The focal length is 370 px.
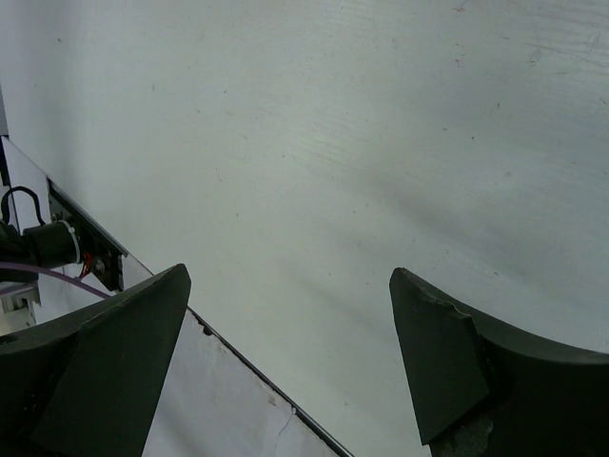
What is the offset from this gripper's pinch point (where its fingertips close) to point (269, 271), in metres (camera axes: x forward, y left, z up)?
(0.145, 0.021, -0.013)

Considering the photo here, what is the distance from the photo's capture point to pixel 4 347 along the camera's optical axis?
6.8cm

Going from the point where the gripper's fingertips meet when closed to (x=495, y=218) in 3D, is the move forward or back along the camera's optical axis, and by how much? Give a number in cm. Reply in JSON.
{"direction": "forward", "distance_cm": 3.0}

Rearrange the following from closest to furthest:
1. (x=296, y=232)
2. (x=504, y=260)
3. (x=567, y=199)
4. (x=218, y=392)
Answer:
1. (x=567, y=199)
2. (x=504, y=260)
3. (x=296, y=232)
4. (x=218, y=392)

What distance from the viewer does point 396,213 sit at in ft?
0.698

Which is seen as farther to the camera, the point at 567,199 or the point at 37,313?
the point at 37,313

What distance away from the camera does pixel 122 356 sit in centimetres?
9.5

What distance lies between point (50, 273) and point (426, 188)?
479 millimetres

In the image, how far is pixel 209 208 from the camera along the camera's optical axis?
1.064 ft

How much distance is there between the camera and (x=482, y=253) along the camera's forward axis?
7.38 inches

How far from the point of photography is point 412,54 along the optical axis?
18.5 centimetres

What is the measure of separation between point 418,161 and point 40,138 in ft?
1.938

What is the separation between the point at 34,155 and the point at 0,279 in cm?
24.0

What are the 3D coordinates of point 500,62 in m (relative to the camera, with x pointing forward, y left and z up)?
(0.162, -0.086, 0.076)

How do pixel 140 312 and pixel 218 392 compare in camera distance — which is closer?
pixel 140 312

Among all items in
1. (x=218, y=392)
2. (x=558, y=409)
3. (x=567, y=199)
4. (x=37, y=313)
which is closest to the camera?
(x=558, y=409)

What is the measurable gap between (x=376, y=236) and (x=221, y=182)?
5.67 inches

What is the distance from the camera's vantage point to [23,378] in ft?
0.199

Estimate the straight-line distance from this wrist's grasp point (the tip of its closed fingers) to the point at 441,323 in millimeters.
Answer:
66

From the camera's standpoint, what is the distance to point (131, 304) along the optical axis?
0.332 ft

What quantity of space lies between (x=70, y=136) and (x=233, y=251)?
1.064ft

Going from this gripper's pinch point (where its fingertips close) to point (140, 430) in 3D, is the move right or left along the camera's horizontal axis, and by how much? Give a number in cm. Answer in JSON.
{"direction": "left", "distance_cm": 4.1}

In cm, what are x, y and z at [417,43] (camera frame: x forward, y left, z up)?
(18.2, -5.5, 9.4)

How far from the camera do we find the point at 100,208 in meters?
0.475

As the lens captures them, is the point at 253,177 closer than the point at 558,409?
No

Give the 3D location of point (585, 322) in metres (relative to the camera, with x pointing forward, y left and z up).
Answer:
(0.166, -0.127, -0.040)

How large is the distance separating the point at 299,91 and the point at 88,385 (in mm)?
201
